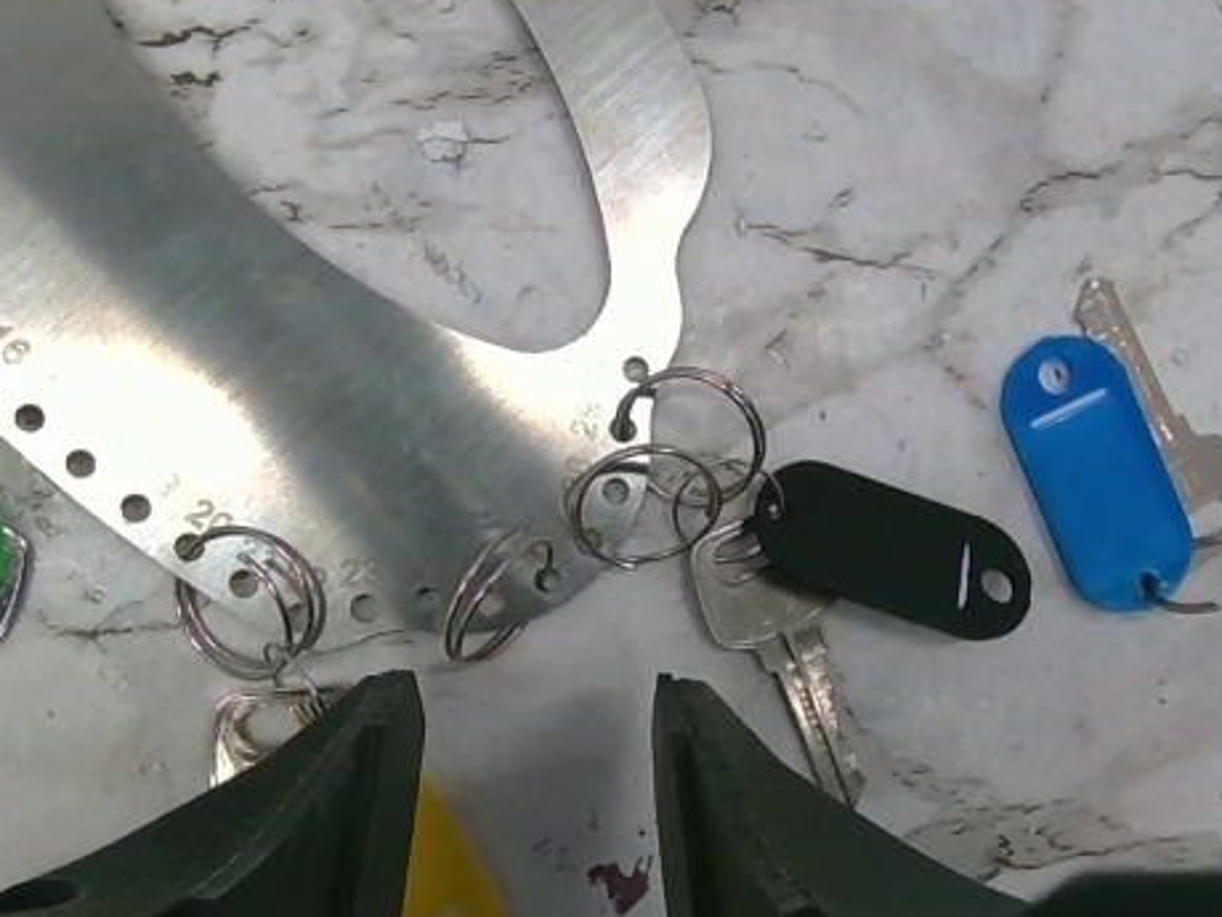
Suppose the arm on whichever side of the frame is closer handles the silver key at x=1207, y=471. Is that the left-side arm?
=> no
Sweeping your eyes across the image from left to right, which do you reach first, the blue-tagged key at x=1095, y=471 or the black-tagged key at x=867, y=543?
=> the black-tagged key
If you cut out the silver key at x=1207, y=471 and the black-tagged key at x=867, y=543 and pasted them in a row reversing their left-to-right order, which would be leftmost, the black-tagged key at x=867, y=543 or the silver key at x=1207, y=471?
=> the silver key
